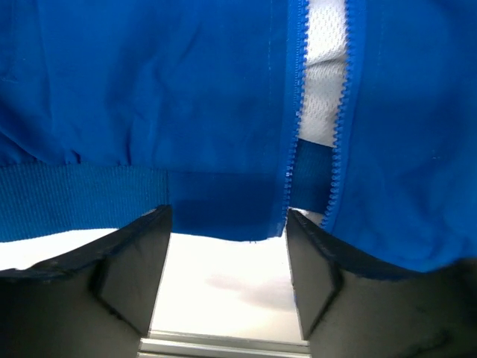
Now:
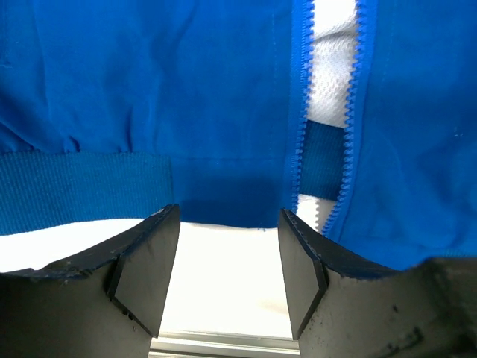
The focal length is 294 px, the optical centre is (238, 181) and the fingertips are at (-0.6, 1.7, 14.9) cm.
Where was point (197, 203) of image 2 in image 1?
[191, 214]
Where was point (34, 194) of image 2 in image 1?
[35, 203]
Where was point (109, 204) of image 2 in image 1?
[106, 214]
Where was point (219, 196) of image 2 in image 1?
[213, 209]
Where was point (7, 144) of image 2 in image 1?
[11, 156]
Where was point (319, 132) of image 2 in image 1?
[309, 150]
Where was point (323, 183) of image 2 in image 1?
[312, 198]
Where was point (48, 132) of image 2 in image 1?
[51, 144]
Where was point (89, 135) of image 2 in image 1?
[90, 148]
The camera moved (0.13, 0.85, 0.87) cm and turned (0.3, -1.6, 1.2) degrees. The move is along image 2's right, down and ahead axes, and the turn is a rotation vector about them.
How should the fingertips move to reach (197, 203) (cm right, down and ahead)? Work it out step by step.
Match in image 1: (191, 214)
Lens distortion: small
Without the rotation = (191, 214) rotated by (-0.3, 1.6, -1.2) degrees = (200, 216)
Parallax in y = 216 - 203 = 13 px
Pixels from centre = 216 - 181 = 35 px
Depth = (focal length * move down - pixels from centre * move ahead) / parallax = (294 * 0.85 - 35 * 0.87) / 13 = (249.9 - 30.45) / 13 = 219.45 / 13 = 16.9 cm
Right of the camera = (x - centre x) * depth / focal length = (197 - 238) * 16.9 / 294 = -2.4 cm
Down from the camera = (y - centre y) * depth / focal length = (203 - 181) * 16.9 / 294 = 1.3 cm
Offset = (right, down, depth) - fingertips = (-2.4, 1.3, 16.9) - (-0.6, 1.7, 14.9) = (-1.8, -0.4, 2.0) cm
If I closed now, would that point be between the fingertips? no
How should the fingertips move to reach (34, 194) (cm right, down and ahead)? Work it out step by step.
Match in image 1: (35, 203)
Lens distortion: small
Without the rotation = (35, 203) rotated by (-0.3, 1.6, -1.2) degrees = (47, 208)
Parallax in y = 208 - 194 = 14 px
Pixels from centre = 208 - 181 = 27 px
Depth = (focal length * move down - pixels from centre * move ahead) / parallax = (294 * 0.85 - 27 * 0.87) / 14 = (249.9 - 23.49) / 14 = 226.41 / 14 = 16.2 cm
Right of the camera = (x - centre x) * depth / focal length = (34 - 238) * 16.2 / 294 = -11.2 cm
Down from the camera = (y - centre y) * depth / focal length = (194 - 181) * 16.2 / 294 = 0.7 cm
Offset = (right, down, depth) - fingertips = (-11.2, 0.7, 16.2) - (-0.6, 1.7, 14.9) = (-10.6, -1.0, 1.3) cm
If I closed now, would that point be between the fingertips? no
